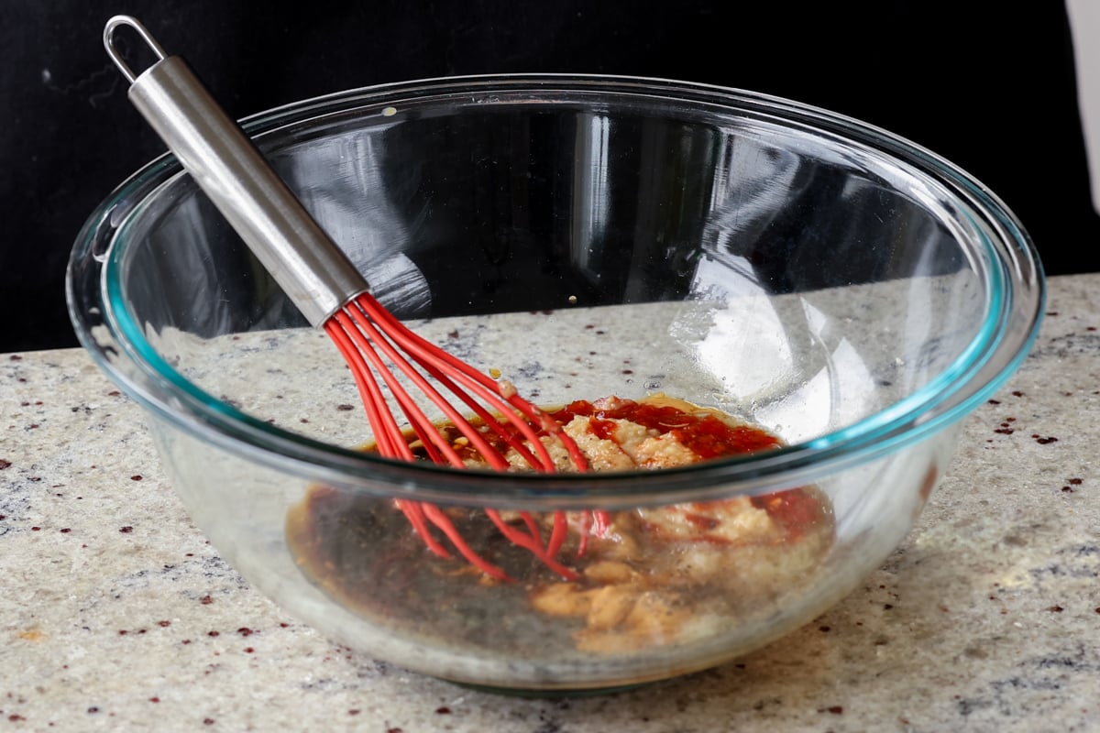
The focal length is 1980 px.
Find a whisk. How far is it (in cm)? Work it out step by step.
Location: (350, 310)
Endpoints: (108, 24), (574, 574)
Apparent size = sqrt((574 - 108)**2 + (574 - 24)**2) = 721 px
Actual size ~ 20.0 cm
Distance from the camera = focal length * actual size / apparent size = 1980 * 20.0 / 721 = 54.9 cm
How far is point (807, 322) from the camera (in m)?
0.639
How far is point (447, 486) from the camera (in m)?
0.454
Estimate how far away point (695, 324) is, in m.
0.665
